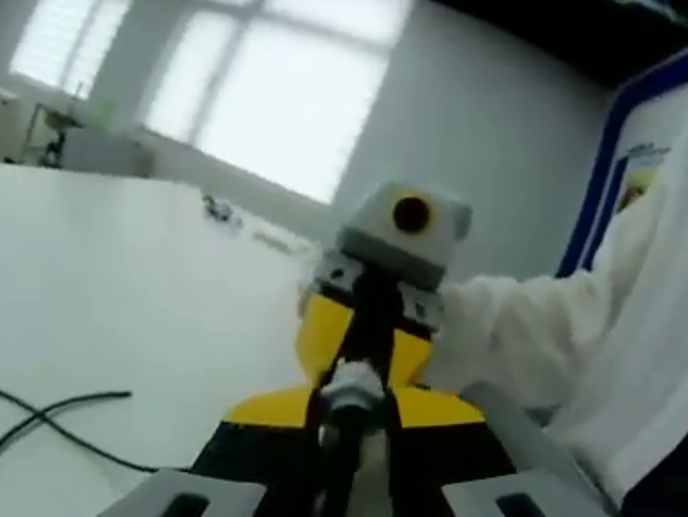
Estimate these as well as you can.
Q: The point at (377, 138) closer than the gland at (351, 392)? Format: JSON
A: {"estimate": false}
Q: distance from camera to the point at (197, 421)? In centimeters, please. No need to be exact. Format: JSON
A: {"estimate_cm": 42}
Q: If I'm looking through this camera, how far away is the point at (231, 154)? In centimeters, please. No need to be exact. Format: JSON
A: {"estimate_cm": 245}
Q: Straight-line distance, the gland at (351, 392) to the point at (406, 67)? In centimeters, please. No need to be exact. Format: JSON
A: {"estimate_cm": 252}
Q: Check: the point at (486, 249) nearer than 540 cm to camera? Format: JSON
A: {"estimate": true}
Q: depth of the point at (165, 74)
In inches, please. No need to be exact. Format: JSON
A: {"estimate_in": 94}
